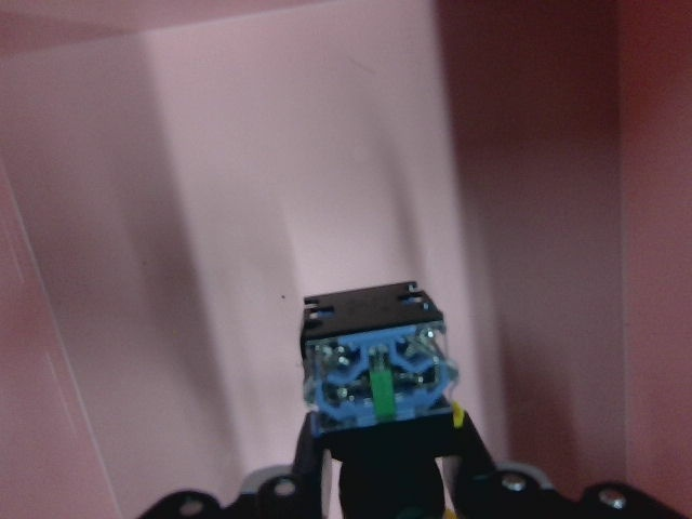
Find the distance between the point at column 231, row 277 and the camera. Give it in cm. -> Looks like 18.1cm.
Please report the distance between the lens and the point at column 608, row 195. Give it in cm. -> Approximately 18.1cm.
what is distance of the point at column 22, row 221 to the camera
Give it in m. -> The camera is 0.171m from the point at column 22, row 221.
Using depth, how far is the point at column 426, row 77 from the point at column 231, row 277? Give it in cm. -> Straight line: 9.7cm.
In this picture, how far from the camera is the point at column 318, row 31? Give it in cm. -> It's roughly 16.3cm from the lens.
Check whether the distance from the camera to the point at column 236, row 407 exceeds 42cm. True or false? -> False.
